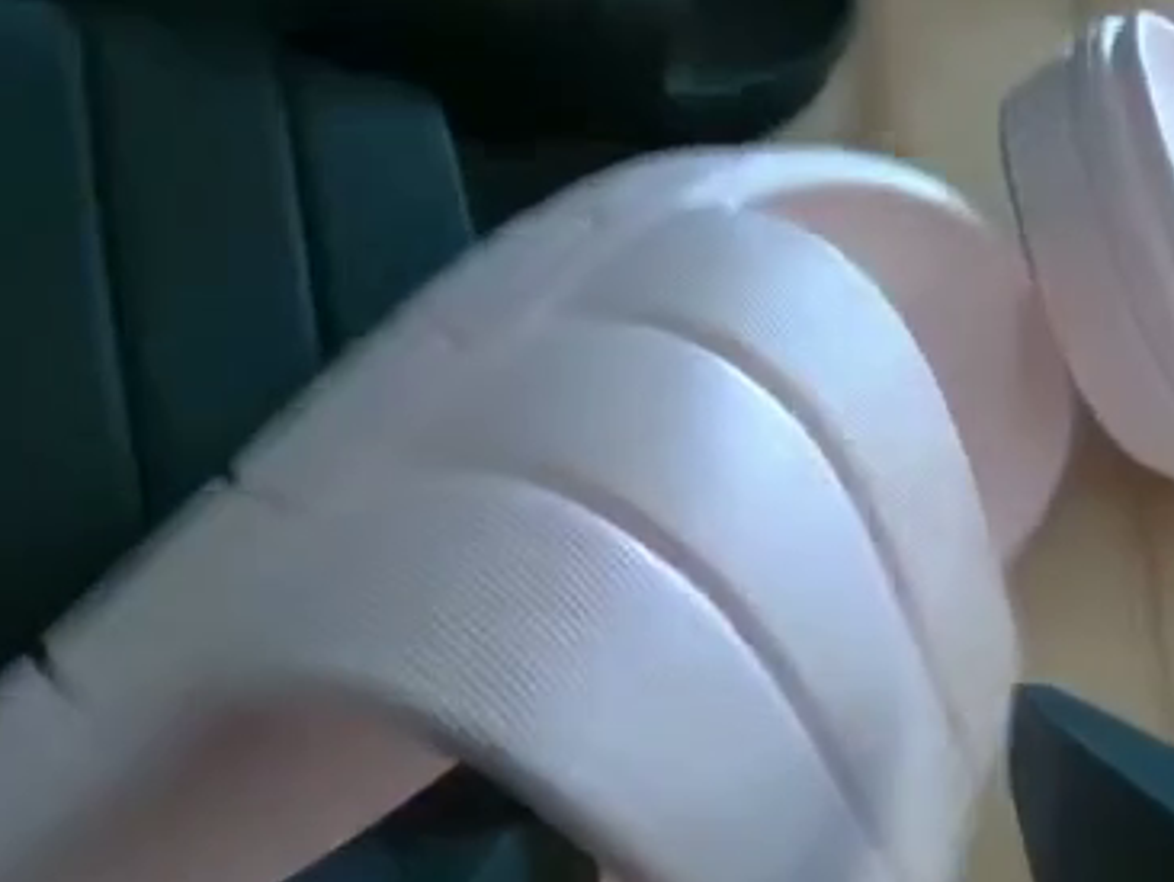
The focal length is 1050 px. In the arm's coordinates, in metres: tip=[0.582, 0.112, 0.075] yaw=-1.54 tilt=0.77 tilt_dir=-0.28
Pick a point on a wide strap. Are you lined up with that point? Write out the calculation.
Wide strap: at (646, 588)
Where the gripper would land, going straight down: (839, 732)
Offset right in the picture ≈ -0.025 m
Offset up in the picture ≈ 0.007 m
Picture right, in the arm's axes = (cos(yaw), sin(yaw)) = (cos(-1.54), sin(-1.54)) = (0.031, -1.000)
Picture up, in the arm's axes = (-sin(yaw), cos(yaw)) = (1.000, 0.031)
Move = offset right * picture right + offset up * picture up = -0.025 * (0.031, -1.000) + 0.007 * (1.000, 0.031) = (0.006, 0.025) m
New position = tip + move = (0.582, 0.112) + (0.006, 0.025) = (0.588, 0.137) m
Length of the move = sqrt(0.006^2 + 0.025^2) = 0.026 m
Lined up (within 0.02 m)? 0.026 >= 0.02, so no
